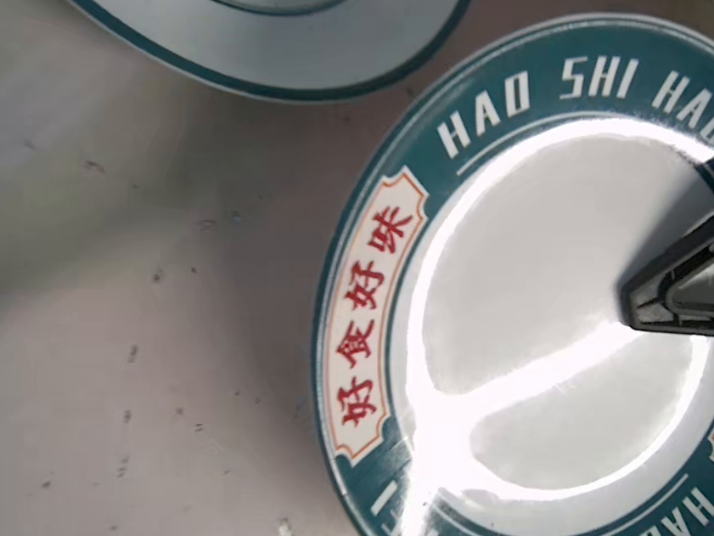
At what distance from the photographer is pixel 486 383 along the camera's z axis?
0.590 feet

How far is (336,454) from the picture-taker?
149 millimetres

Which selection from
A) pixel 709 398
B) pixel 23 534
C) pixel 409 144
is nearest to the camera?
pixel 409 144

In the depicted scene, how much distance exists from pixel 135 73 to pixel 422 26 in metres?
0.100

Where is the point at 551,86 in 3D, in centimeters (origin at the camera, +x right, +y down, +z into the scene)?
(5.5, -4.8, 15.3)

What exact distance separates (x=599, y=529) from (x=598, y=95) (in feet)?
0.454

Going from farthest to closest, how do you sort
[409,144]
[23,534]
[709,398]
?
[709,398], [23,534], [409,144]

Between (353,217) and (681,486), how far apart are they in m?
0.159

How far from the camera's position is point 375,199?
0.142 metres

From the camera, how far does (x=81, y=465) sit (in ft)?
0.574

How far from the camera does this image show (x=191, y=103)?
0.616ft

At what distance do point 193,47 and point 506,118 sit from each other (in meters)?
0.096

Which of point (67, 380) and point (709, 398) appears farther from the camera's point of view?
point (709, 398)

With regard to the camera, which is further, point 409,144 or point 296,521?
point 296,521

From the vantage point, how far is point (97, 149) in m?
0.177

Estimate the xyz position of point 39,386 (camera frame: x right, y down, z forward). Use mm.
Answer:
(-84, 30, 171)

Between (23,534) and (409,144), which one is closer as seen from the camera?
(409,144)

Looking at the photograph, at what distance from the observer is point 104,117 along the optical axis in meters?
0.178

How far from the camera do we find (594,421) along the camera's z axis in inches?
7.57

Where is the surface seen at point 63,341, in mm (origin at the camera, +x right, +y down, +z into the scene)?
(-79, 19, 173)

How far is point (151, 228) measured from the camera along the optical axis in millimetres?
183

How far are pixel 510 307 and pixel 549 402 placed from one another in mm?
36

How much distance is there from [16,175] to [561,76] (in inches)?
5.92
